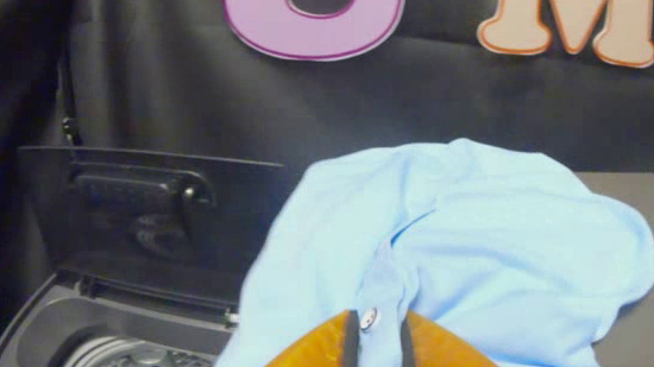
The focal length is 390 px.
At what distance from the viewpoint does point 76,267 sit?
43.9 cm

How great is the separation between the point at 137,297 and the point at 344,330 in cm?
42.8

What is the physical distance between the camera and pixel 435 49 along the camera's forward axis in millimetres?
503

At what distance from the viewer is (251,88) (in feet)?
1.878

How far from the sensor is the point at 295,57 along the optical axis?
1.762 feet

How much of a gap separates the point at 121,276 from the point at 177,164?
0.209m

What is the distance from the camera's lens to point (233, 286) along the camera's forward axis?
1.413ft

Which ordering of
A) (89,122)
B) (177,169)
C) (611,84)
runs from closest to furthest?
(177,169) → (611,84) → (89,122)

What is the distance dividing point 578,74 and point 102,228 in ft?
2.324

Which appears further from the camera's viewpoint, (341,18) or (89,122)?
(89,122)

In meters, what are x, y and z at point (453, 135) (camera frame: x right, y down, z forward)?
(0.191, -0.082, 0.566)

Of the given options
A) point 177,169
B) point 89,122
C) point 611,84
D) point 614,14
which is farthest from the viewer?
point 89,122

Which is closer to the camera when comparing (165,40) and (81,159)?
(81,159)

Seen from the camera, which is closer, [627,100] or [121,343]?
[121,343]

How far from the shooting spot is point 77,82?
531 millimetres

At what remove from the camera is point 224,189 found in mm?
377

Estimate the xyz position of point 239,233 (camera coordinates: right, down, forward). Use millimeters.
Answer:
(-92, 60, 400)

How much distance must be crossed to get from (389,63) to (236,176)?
0.297 meters

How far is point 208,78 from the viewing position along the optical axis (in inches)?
22.57

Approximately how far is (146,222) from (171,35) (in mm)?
349

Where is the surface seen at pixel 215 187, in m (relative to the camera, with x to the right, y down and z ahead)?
(-0.111, 0.005, 0.377)

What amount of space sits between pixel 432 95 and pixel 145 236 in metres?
0.440

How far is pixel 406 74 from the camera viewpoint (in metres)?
0.527
